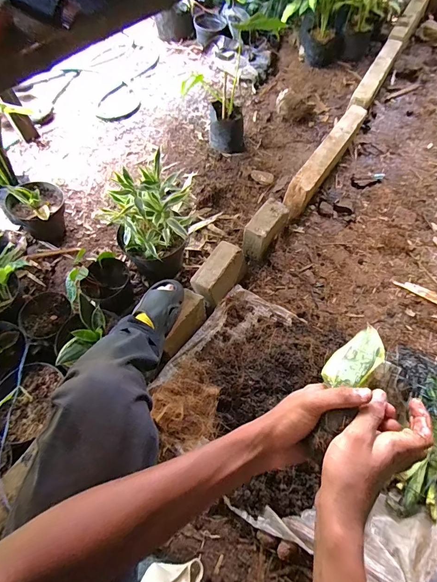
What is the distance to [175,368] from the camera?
0.948 meters

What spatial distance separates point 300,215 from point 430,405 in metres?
0.759

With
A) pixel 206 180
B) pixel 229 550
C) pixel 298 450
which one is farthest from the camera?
pixel 206 180

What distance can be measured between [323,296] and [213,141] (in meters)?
0.862

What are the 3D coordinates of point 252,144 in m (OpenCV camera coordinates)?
(0.159, -0.690, 1.521)

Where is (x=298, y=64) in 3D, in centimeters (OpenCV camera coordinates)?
(49.9, -142.0, 198.2)

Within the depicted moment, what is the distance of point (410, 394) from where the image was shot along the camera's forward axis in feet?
2.890

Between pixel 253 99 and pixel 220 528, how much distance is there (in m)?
1.804

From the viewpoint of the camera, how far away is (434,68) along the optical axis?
1.800 metres

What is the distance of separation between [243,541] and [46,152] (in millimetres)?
1632

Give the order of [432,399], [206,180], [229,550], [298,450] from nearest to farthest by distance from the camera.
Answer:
[298,450], [229,550], [432,399], [206,180]

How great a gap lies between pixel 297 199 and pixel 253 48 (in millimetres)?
1219

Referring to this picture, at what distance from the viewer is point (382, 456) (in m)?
0.309

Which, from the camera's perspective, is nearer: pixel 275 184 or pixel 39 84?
pixel 275 184

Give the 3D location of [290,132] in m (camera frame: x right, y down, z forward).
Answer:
(0.355, -0.782, 1.588)

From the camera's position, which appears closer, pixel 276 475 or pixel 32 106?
pixel 276 475

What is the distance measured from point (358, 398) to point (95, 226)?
3.892 ft

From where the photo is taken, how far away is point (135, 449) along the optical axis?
0.374m

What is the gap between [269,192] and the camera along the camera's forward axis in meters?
1.386

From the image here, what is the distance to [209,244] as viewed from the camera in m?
1.252

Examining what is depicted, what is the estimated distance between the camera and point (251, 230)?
1.070 metres

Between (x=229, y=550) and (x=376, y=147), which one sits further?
(x=376, y=147)

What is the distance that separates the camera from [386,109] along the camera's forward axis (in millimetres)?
1643
